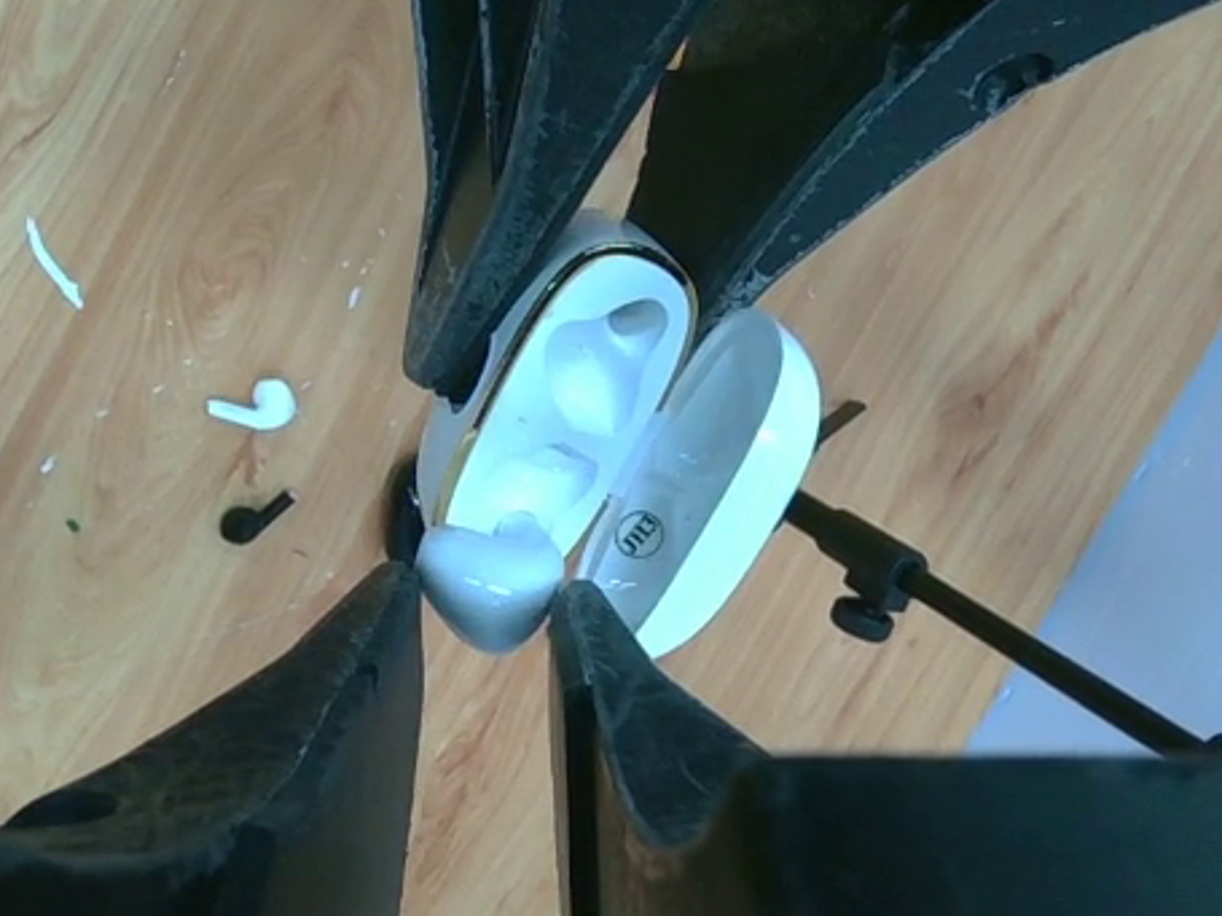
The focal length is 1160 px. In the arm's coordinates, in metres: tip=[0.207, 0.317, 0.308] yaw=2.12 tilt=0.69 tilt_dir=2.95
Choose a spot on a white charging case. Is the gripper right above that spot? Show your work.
White charging case: at (621, 447)
Spot straight below the gripper: (482, 600)
Offset right in the picture ≈ 0.023 m
Offset up in the picture ≈ 0.015 m
Picture right, in the arm's axes = (cos(yaw), sin(yaw)) = (cos(2.12), sin(2.12)) = (-0.522, 0.853)
Picture up, in the arm's axes = (-sin(yaw), cos(yaw)) = (-0.853, -0.522)
Move = offset right * picture right + offset up * picture up = 0.023 * (-0.522, 0.853) + 0.015 * (-0.853, -0.522) = (-0.025, 0.012) m
Goal = tip + move = (0.207, 0.317) + (-0.025, 0.012) = (0.182, 0.329) m
Length of the move = sqrt((-0.025)^2 + 0.012^2) = 0.028 m
Lined up (within 0.02 m)? 0.028 >= 0.02, so no
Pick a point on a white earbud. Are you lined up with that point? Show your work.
White earbud: at (267, 415)
Spot straight below the gripper: (482, 600)
Offset right in the picture ≈ 0.049 m (measured in the arm's xy plane; from this camera angle, the point appears left of the landing spot)
Offset up in the picture ≈ -0.073 m (measured in the arm's xy plane; from this camera angle, the point appears above the landing spot)
Picture right, in the arm's axes = (cos(yaw), sin(yaw)) = (cos(2.12), sin(2.12)) = (-0.522, 0.853)
Picture up, in the arm's axes = (-sin(yaw), cos(yaw)) = (-0.853, -0.522)
Move = offset right * picture right + offset up * picture up = 0.049 * (-0.522, 0.853) + (-0.073) * (-0.853, -0.522) = (0.037, 0.080) m
Goal = tip + move = (0.207, 0.317) + (0.037, 0.080) = (0.244, 0.397) m
Length of the move = sqrt(0.037^2 + 0.080^2) = 0.088 m
Lined up (within 0.02 m)? 0.088 >= 0.02, so no
